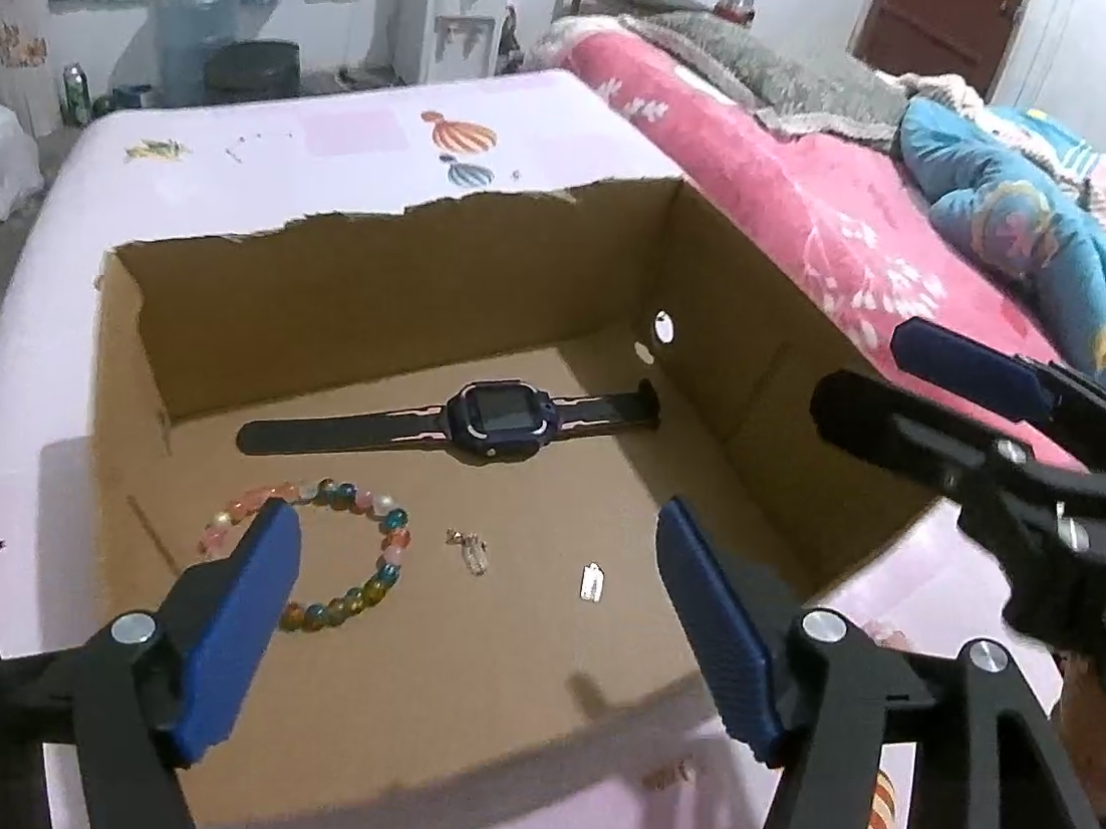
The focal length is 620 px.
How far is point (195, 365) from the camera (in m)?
0.280
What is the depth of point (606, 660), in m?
0.244
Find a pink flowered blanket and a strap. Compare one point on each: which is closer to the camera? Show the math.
Pink flowered blanket: at (824, 204), depth ≈ 52.0 cm
Strap: at (417, 426), depth ≈ 31.5 cm
Depths: 31.5 < 52.0
Answer: strap
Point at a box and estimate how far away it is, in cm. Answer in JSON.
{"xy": [327, 313], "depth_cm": 29.1}
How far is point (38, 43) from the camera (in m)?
1.240
